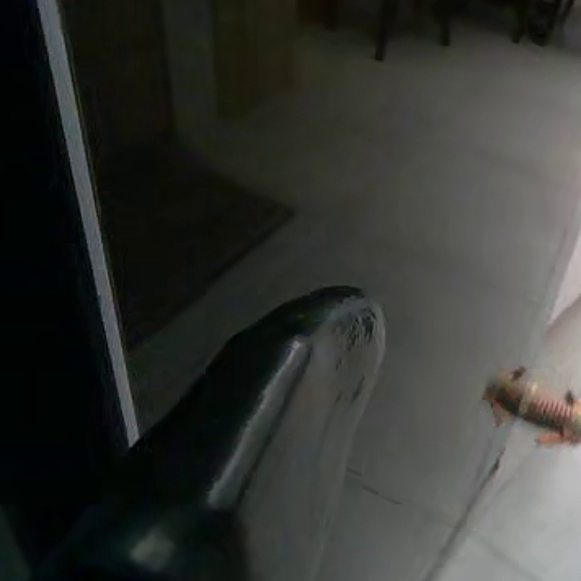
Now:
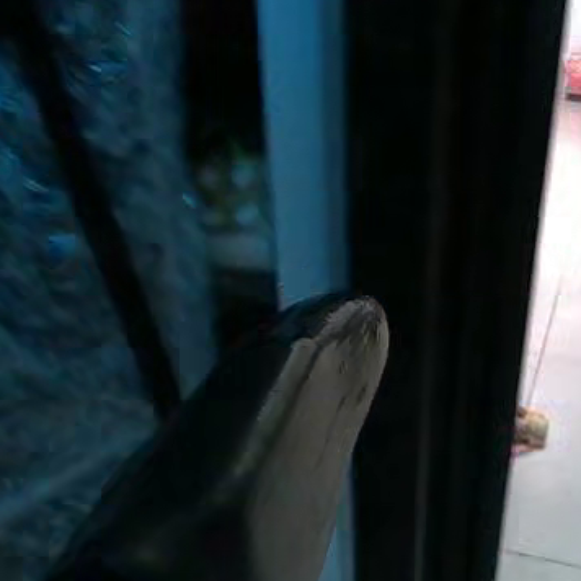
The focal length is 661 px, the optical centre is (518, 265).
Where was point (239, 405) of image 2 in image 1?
on the gripper
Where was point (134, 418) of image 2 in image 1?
out of view
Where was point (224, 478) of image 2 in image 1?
on the gripper
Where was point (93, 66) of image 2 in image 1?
out of view
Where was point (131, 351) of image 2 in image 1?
out of view
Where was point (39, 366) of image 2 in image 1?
out of view
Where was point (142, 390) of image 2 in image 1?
out of view
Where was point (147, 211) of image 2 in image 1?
out of view
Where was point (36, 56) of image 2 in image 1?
out of view
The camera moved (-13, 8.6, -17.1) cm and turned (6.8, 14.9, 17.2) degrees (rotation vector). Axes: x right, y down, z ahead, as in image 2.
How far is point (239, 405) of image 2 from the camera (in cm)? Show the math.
In image 1: it moves with the camera, so can't triangulate
Estimated depth: about 6.6 cm
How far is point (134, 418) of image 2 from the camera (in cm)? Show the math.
In image 1: out of view, so can't triangulate
Estimated depth: about 25.3 cm
